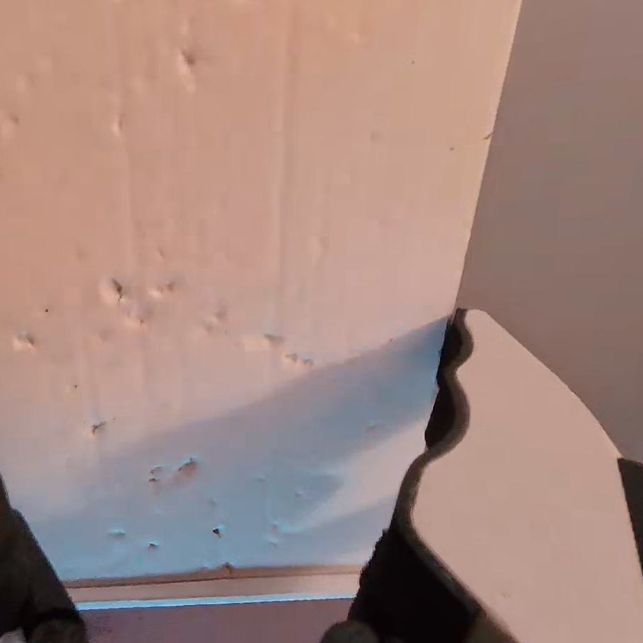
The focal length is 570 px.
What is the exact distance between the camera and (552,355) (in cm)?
32.0

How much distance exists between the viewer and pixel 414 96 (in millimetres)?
106

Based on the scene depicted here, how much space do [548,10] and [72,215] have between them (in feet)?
0.715

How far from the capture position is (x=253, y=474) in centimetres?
13.5

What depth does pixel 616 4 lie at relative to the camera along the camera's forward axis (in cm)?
25.4

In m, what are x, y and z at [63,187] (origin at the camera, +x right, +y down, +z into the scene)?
(-0.047, -0.024, 0.096)

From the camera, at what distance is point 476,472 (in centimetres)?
8.6

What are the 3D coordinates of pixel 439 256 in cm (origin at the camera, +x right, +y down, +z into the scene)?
(2.2, -1.3, 12.2)

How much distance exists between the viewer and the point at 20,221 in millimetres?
96

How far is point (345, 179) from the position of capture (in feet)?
0.359

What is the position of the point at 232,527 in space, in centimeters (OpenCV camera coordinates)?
(-2.4, 5.2, 14.1)

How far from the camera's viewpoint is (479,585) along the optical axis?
7.0 cm

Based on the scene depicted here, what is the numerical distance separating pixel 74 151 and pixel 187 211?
23 millimetres

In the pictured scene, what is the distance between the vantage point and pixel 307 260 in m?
0.114
